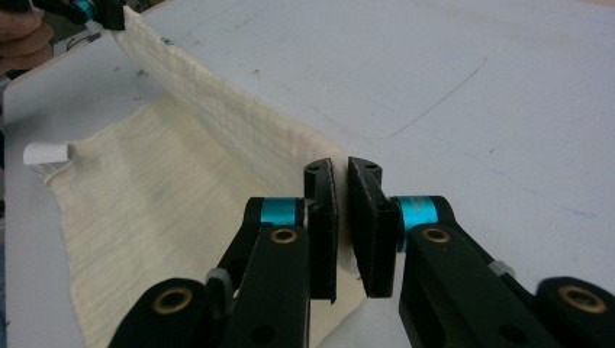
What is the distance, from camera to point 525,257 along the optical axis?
6.31 inches

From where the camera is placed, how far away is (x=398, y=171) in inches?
8.25

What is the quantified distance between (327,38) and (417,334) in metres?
0.318

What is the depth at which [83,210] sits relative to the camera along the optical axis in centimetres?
25.4

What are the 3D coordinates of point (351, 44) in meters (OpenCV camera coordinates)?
(0.045, -0.130, 0.315)

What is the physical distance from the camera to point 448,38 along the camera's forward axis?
0.939 feet

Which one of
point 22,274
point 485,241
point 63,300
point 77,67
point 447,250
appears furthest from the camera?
point 77,67

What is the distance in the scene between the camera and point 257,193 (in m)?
0.224

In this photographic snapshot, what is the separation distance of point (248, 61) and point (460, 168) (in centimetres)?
24.2

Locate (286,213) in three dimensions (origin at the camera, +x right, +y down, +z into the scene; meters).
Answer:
(-0.005, 0.010, 0.081)

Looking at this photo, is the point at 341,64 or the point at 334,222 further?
the point at 341,64

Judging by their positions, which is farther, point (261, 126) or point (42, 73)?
point (42, 73)

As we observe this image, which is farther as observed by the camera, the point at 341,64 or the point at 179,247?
the point at 341,64

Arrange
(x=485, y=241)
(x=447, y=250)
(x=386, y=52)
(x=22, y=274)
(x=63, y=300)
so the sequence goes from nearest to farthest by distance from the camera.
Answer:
(x=447, y=250), (x=485, y=241), (x=63, y=300), (x=22, y=274), (x=386, y=52)

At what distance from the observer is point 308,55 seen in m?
0.319

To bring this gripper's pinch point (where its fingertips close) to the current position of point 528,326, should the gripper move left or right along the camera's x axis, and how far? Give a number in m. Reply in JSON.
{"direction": "right", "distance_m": 0.023}

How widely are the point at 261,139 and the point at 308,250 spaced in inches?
4.82

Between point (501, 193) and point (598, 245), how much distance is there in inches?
1.91

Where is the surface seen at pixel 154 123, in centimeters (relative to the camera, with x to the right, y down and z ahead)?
(-14.9, -4.8, 30.7)

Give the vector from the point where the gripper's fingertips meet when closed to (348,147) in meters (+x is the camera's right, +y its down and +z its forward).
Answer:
(0.022, -0.026, 0.120)

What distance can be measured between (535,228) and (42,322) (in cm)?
30.0

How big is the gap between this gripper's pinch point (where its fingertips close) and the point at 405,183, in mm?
106

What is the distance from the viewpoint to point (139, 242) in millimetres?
221

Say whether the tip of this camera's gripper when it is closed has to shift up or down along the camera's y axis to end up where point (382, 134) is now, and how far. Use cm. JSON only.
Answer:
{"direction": "up", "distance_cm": 3.6}

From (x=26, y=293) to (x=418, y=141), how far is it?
0.958ft

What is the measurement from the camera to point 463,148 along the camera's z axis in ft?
0.686

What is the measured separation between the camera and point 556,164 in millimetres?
188
